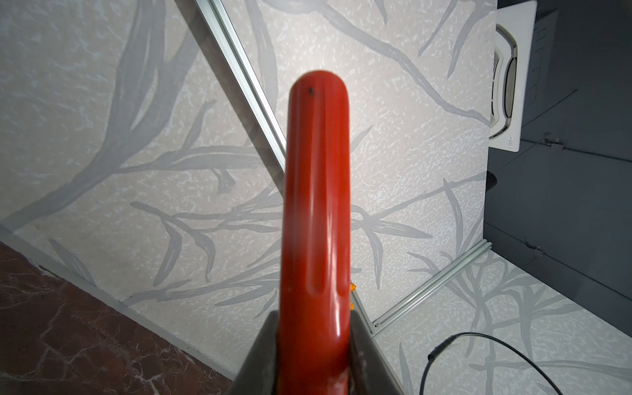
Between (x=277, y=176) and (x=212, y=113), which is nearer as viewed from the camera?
(x=212, y=113)

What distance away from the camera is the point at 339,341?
2.55 inches

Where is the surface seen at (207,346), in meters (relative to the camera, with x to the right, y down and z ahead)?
(-0.269, 0.350, 0.554)

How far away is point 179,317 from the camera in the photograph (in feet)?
1.610

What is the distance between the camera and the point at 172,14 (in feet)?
0.983

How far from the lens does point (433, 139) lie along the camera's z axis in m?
0.572

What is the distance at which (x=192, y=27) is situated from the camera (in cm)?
31.2

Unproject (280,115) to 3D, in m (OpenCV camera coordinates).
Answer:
(-0.063, -0.140, 0.407)

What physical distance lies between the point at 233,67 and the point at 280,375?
0.352m

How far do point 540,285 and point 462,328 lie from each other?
28.9cm

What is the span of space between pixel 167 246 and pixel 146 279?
0.077m

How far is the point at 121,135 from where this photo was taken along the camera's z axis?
33.1 centimetres

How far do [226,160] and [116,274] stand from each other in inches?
11.02

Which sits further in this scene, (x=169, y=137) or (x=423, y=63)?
(x=423, y=63)

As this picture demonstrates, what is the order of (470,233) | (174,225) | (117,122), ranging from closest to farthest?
(117,122) < (174,225) < (470,233)

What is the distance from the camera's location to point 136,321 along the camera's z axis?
0.425m

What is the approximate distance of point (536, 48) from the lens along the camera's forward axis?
1483mm
